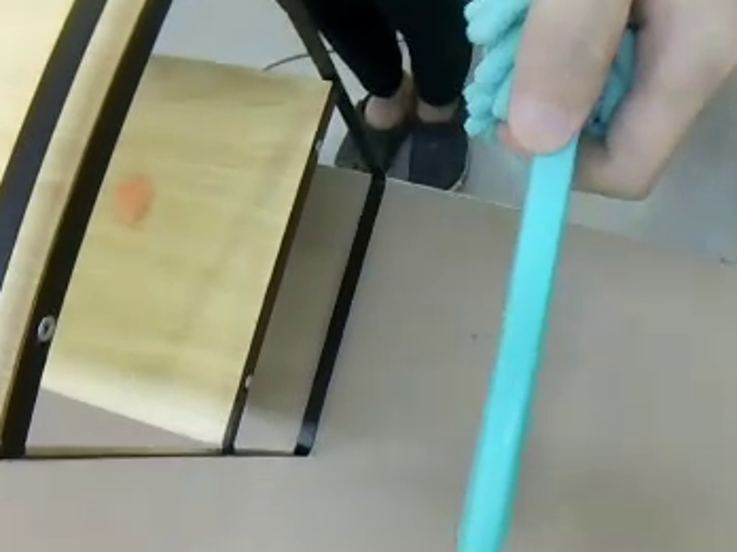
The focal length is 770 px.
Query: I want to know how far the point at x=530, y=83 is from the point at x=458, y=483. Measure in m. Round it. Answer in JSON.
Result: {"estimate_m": 0.37}
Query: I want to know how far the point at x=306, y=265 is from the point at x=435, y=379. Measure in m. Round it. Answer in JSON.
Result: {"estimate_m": 0.12}
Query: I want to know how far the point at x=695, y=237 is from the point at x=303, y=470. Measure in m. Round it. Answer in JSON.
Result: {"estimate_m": 1.08}
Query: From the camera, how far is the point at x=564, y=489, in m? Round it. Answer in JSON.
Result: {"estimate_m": 0.48}
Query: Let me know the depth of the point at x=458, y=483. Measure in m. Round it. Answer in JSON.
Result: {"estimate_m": 0.50}
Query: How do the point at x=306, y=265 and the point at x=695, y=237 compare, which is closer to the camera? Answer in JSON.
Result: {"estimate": "point at x=306, y=265"}
